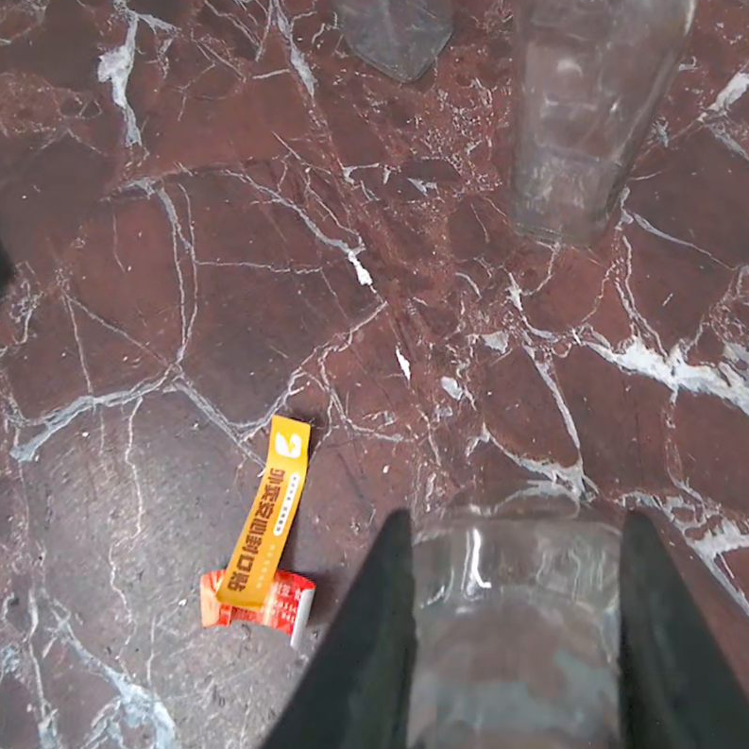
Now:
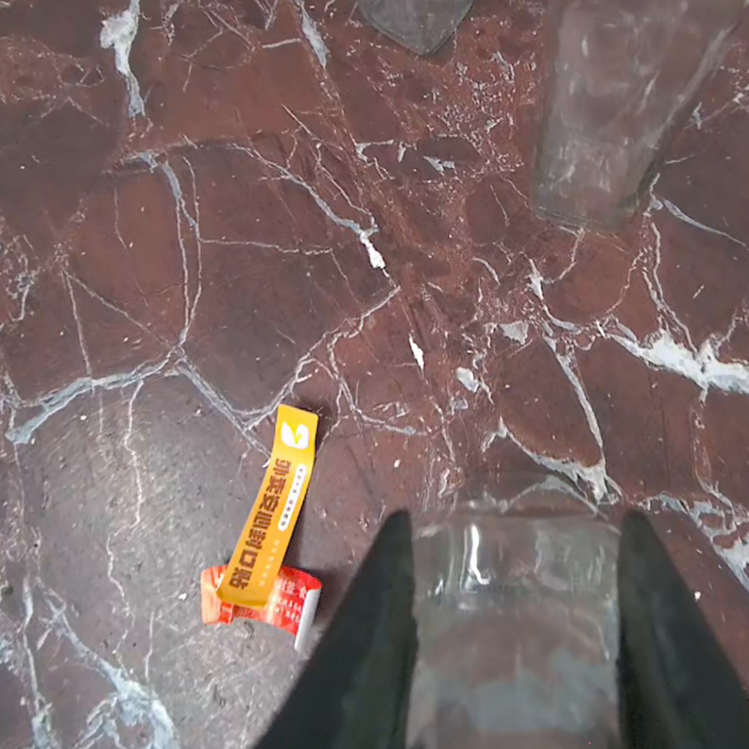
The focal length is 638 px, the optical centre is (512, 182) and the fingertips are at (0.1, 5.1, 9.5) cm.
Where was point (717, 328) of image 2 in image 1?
[685, 333]
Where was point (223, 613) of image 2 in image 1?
[222, 616]
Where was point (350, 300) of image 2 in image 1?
[340, 316]
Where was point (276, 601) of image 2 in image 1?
[272, 603]
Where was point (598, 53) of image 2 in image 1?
[559, 82]
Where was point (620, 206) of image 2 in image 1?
[591, 220]
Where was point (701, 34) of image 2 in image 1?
[648, 64]
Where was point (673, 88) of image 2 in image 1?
[633, 110]
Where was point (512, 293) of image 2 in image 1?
[492, 305]
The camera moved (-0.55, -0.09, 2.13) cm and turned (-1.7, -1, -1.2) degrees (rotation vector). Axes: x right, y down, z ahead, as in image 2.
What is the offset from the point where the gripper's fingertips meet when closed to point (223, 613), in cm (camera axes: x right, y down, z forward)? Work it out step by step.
Same point in image 1: (222, 616)
Lens distortion: small
Corrected for the turn = (222, 616) rotated by (1.7, 1, 1.2) degrees = (232, 580)
Shift in y = 580 − 613 = -33 px
Pixels from centre = 580 − 182 = 398 px
Depth = (focal length × move down − pixels from centre × move ahead) / shift = (638 × (-0.09) − 398 × 2.13) / (-33) = (-57.42 − 847.74) / (-33) = -905.16 / (-33) = 27.4 cm
Right of the camera ≈ -12.4 cm
Down from the camera ≈ 17.3 cm
Offset = (right, down, depth) − fingertips = (-12.4, 17.3, 27.4) − (0.1, 5.1, 9.5) = (-12.5, 12.2, 17.9) cm
Between the fingers? no
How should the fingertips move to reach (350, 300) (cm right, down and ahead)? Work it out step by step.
Same point in image 1: (340, 316)
Lens distortion: small
Corrected for the turn = (340, 316) rotated by (1.7, 1, 1.2) degrees = (350, 292)
Shift in y = 292 − 300 = -8 px, too small to triangulate
Depth by eye ≈ 32.3 cm
Right of the camera ≈ -8.2 cm
Down from the camera ≈ 5.6 cm
Offset = (right, down, depth) − fingertips = (-8.2, 5.6, 32.3) − (0.1, 5.1, 9.5) = (-8.3, 0.5, 22.8) cm
Between the fingers? no
